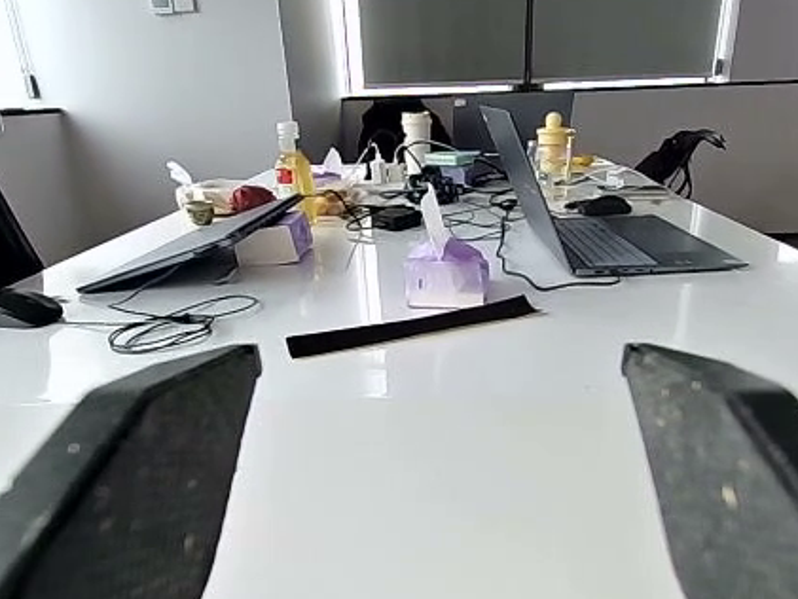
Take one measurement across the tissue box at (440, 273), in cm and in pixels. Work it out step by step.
Actual size ≈ 9.9 cm
Edge pixels: (406, 273), (489, 273)
Size in pixels = 489 - 406 = 83 px
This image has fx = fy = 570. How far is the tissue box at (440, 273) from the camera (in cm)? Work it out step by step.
Depth = focal length × actual size / size in pixels = 570 × 9.9 / 83 = 68.0 cm
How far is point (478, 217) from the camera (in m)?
1.127
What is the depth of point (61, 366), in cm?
57.1
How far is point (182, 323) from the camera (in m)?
0.663
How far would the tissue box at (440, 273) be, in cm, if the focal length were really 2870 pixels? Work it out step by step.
Depth = focal length × actual size / size in pixels = 2870 × 9.9 / 83 = 342.3 cm
